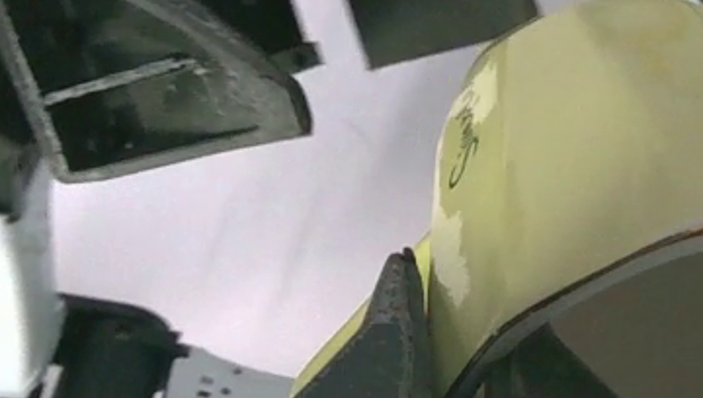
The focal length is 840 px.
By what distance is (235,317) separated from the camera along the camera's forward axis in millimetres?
909

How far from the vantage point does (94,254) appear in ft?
2.812

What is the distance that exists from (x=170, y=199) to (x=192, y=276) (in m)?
0.085

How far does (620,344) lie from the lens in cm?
15.9

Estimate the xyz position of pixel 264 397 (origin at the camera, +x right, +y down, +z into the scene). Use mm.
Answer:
(-57, 136, 595)

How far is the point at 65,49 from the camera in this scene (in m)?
0.234

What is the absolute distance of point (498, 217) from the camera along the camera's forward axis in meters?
0.115

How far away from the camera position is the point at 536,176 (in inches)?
4.63

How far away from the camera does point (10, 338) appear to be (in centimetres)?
48.4

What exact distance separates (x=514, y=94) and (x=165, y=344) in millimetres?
478

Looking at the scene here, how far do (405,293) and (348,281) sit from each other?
79.9 cm

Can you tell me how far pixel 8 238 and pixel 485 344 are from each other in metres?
0.360

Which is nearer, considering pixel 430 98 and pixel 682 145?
pixel 682 145

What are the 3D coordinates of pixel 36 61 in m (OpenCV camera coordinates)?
(-0.080, -0.036, 0.230)

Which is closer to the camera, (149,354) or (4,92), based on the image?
(4,92)

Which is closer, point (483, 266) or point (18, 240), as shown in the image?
point (483, 266)

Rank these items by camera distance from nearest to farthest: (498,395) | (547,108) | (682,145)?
(498,395)
(682,145)
(547,108)

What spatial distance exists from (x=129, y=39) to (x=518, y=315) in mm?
152

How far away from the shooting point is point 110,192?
0.841 m

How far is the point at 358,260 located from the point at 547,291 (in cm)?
81.6

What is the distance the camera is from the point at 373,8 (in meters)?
0.293

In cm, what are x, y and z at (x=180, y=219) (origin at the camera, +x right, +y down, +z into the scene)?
(-16.3, 2.0, 86.1)

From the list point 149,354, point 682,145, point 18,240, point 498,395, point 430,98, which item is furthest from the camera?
point 430,98
